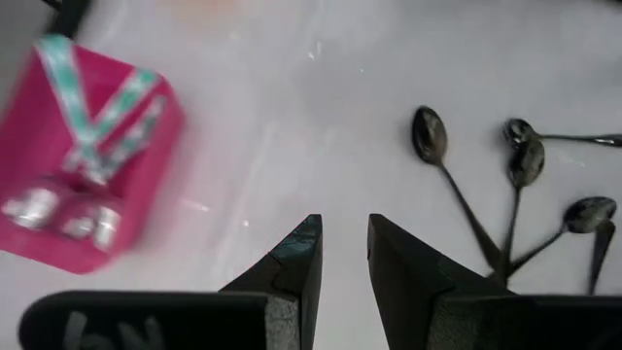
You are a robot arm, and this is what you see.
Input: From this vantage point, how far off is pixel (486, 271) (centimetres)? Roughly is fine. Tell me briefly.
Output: The distance between the lens and pixel (486, 271) is 35 centimeters.
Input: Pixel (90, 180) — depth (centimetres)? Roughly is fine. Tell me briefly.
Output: Relative to the camera, pixel (90, 180) sits at a depth of 31 centimeters.
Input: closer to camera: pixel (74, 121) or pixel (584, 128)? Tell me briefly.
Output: Measured from the camera, the closer of pixel (74, 121) and pixel (584, 128) is pixel (74, 121).
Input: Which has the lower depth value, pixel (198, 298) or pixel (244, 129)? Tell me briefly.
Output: Comparing pixel (198, 298) with pixel (244, 129), the nearer to the camera is pixel (198, 298).
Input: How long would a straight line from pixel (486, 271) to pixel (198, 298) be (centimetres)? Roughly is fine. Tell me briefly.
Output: The segment joining pixel (486, 271) and pixel (198, 298) has a length of 39 centimeters.
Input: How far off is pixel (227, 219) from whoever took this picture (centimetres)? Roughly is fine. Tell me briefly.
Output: The camera sees pixel (227, 219) at a depth of 34 centimeters.
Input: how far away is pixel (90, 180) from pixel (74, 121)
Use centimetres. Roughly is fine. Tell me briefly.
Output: The distance of pixel (74, 121) from pixel (90, 180) is about 6 centimeters.
